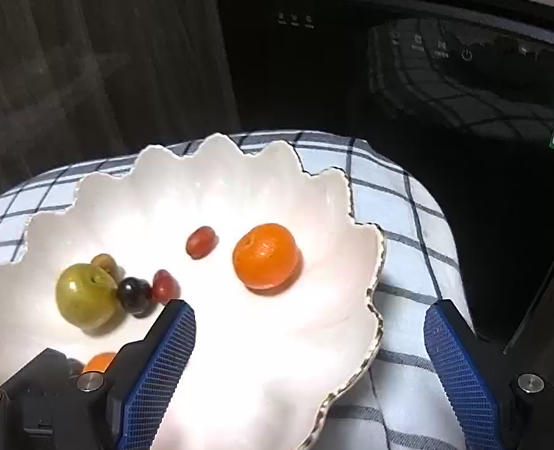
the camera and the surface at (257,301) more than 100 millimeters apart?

yes

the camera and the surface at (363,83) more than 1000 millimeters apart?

no

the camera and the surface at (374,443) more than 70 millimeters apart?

yes

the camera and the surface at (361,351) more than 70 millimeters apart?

yes

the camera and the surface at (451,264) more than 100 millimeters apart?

yes

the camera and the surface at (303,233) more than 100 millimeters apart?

yes

